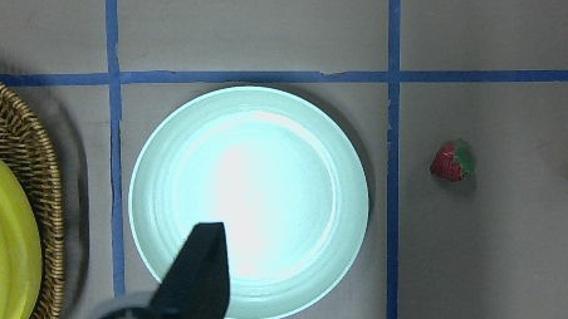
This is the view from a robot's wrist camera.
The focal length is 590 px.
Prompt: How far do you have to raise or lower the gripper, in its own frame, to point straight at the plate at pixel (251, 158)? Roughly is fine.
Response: Down by 8 centimetres.

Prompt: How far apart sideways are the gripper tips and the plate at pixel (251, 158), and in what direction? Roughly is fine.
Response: Left by 11 centimetres.

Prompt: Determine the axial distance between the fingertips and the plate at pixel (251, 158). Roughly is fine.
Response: Roughly 33 centimetres.

